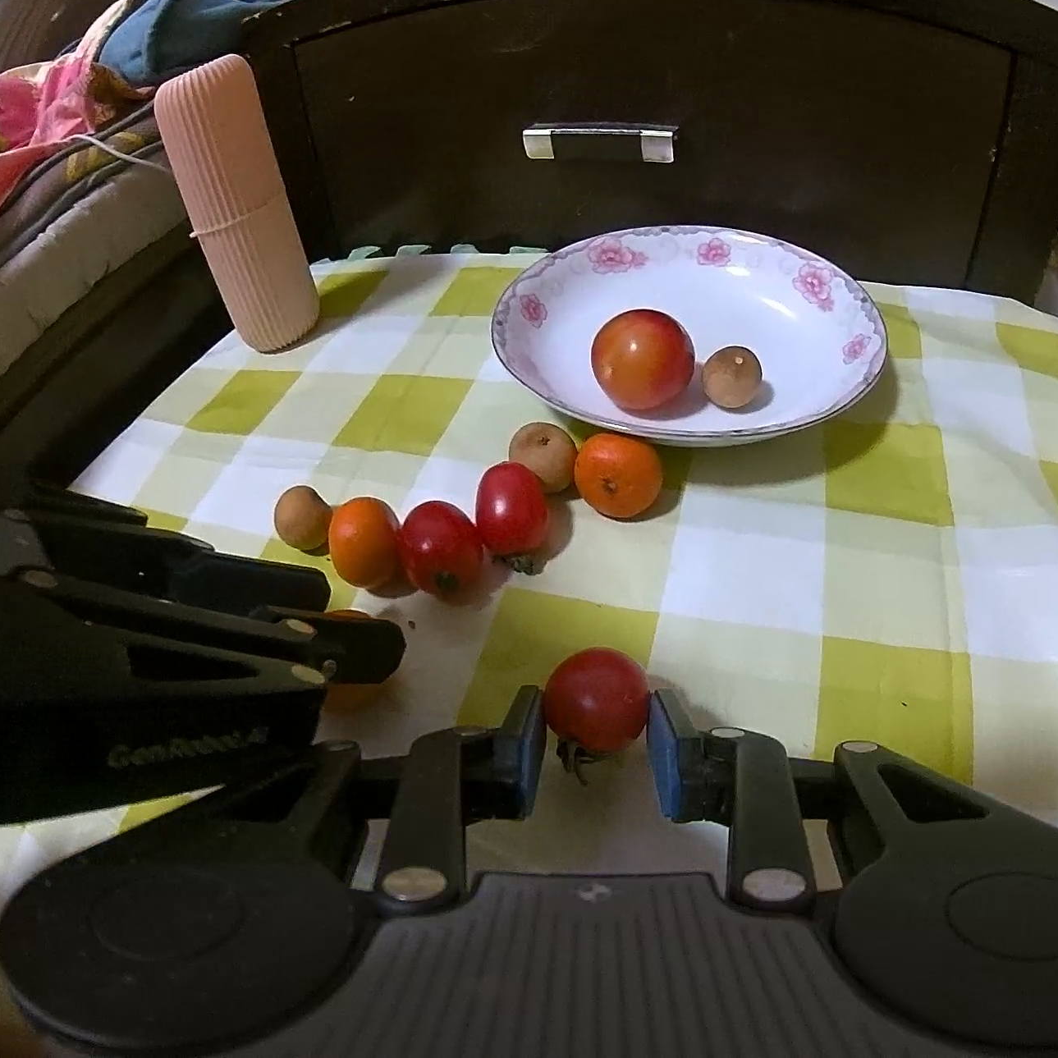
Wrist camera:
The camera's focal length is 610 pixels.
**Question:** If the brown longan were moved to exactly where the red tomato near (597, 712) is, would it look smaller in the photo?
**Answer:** No

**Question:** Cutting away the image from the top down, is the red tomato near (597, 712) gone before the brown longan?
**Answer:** No

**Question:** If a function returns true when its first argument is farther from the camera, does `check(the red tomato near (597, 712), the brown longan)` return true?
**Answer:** No

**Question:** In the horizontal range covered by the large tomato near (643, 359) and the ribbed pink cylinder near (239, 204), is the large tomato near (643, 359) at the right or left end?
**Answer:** Right

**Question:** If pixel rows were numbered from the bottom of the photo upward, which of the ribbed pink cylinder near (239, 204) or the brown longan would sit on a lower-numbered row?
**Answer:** The brown longan

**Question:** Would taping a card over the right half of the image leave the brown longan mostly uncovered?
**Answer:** No

